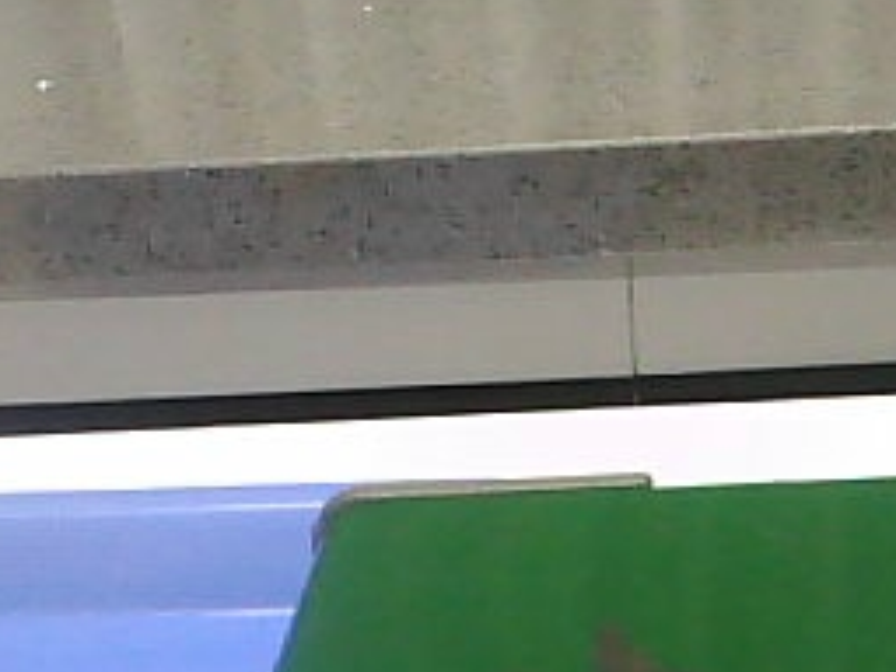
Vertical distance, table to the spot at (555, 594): 5.9 cm
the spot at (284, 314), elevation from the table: 3.6 cm
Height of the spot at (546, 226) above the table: 6.5 cm
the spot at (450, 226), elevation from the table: 6.7 cm
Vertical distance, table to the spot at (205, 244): 6.5 cm
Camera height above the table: 24.8 cm
